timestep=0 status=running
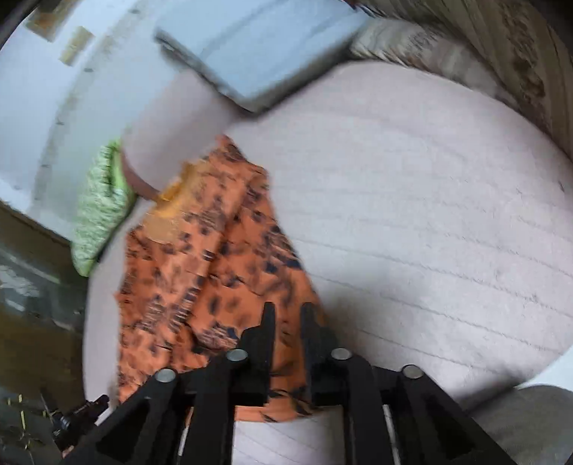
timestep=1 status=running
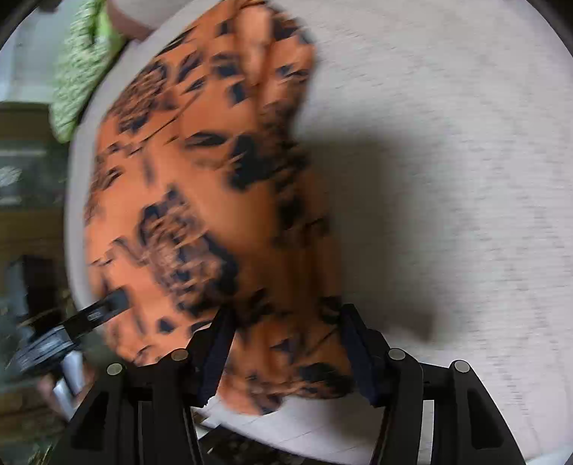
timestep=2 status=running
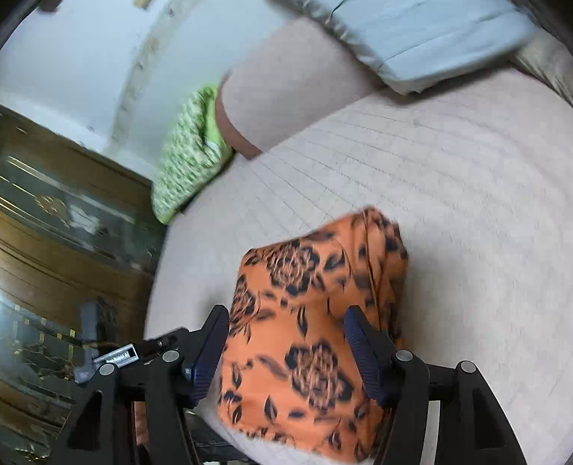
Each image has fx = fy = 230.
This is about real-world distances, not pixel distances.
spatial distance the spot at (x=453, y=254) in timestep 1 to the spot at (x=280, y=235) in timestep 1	8.6 centimeters
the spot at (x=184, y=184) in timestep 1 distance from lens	12.1 centimeters
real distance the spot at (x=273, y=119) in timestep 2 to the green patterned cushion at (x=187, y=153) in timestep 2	31.5 centimeters
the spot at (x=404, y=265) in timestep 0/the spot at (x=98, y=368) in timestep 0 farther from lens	the spot at (x=98, y=368) in timestep 0
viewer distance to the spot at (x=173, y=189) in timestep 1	12.5 centimeters
